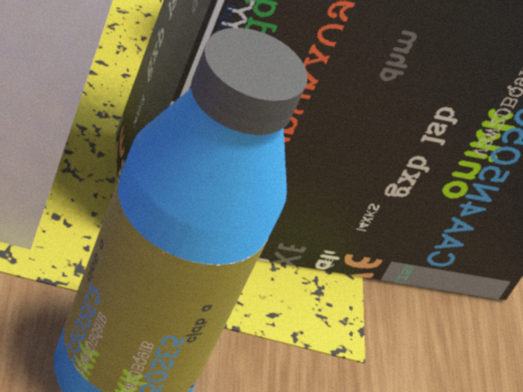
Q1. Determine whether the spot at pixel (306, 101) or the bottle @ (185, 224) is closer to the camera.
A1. The bottle @ (185, 224).

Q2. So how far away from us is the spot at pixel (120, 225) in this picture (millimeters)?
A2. ~413 millimeters.

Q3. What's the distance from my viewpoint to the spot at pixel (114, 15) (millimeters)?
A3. ~614 millimeters.

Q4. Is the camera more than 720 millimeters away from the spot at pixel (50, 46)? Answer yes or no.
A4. No.

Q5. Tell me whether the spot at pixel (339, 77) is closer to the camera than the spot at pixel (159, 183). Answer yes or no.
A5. No.

